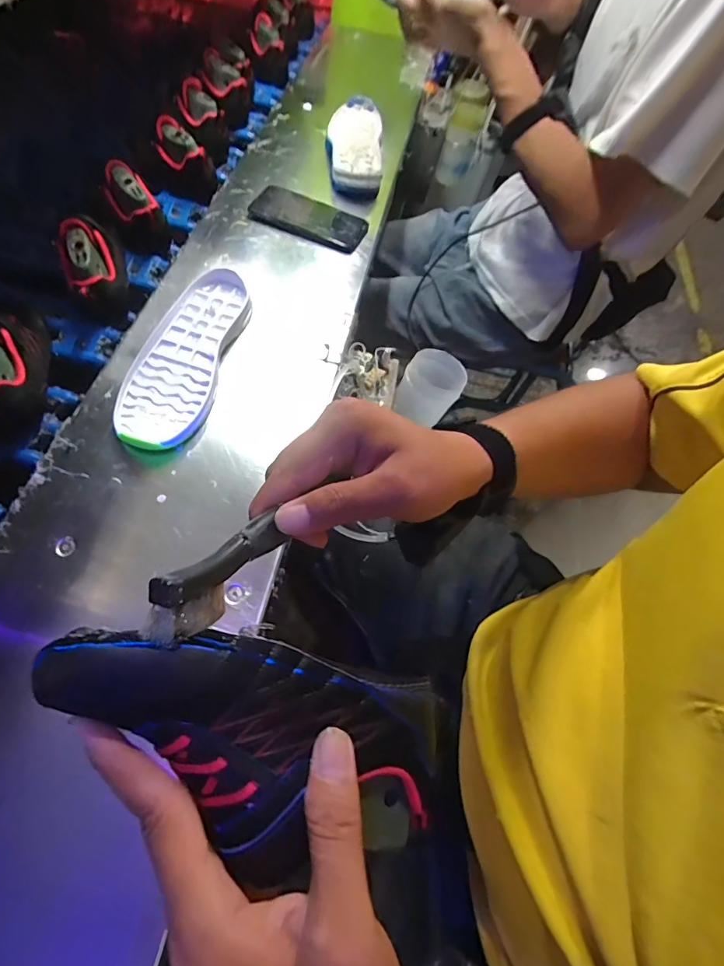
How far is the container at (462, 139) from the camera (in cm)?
94.3
